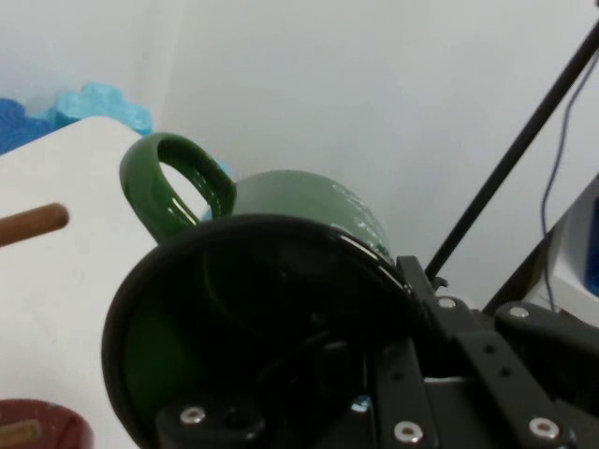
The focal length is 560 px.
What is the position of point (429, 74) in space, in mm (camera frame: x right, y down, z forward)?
(215, -250, 949)

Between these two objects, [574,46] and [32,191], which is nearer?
[32,191]

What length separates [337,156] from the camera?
3.588ft

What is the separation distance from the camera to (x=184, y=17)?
1.075m

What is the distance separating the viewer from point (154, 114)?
1.196 metres

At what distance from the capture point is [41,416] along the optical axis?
0.328 meters

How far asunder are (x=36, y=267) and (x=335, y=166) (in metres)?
0.674

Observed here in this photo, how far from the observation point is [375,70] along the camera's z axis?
0.980 metres

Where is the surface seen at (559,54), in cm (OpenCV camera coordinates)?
(38.9, -25.5, 85.9)

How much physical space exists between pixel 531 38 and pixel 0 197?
2.475 feet

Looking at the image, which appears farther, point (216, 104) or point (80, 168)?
point (216, 104)

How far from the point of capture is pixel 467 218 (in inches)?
29.64

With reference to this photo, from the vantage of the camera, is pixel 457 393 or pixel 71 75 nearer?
pixel 457 393

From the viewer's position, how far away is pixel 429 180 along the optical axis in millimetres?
1046

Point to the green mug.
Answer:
[309, 214]

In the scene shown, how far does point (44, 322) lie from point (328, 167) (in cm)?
70.5

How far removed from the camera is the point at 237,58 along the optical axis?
107.3 cm

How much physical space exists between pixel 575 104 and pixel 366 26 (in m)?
0.348
